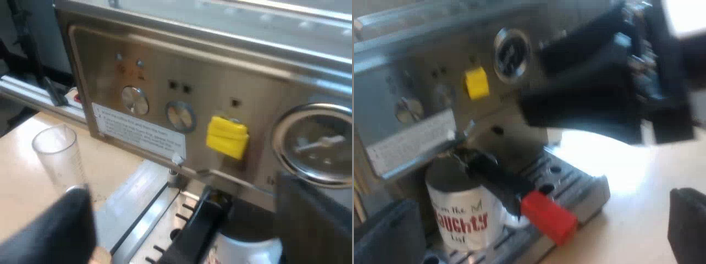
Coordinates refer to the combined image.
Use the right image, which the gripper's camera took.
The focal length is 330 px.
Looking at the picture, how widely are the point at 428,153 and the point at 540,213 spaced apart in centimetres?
10.1

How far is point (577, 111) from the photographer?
0.195 meters

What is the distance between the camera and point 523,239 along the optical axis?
0.411 m

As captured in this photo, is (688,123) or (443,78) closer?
(688,123)

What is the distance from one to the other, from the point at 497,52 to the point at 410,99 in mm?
84

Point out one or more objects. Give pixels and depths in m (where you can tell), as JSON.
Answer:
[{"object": "round glass-fronted gauge", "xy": [511, 52]}, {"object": "yellow block", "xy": [476, 82], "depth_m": 0.271}]

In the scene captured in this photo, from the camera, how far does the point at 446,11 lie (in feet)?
0.835

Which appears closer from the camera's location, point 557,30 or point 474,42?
point 474,42

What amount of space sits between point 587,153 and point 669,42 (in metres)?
0.486

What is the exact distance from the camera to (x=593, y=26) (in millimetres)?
230

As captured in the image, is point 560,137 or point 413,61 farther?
point 560,137

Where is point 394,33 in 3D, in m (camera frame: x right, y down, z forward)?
(-0.091, -0.070, 0.221)

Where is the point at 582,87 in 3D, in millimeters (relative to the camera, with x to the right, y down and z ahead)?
(27, -30, 185)

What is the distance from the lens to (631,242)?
1.544 feet

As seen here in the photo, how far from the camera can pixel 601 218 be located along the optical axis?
1.659 ft

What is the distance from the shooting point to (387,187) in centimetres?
37.5

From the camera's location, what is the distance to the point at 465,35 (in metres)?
0.253

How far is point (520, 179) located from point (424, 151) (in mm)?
84
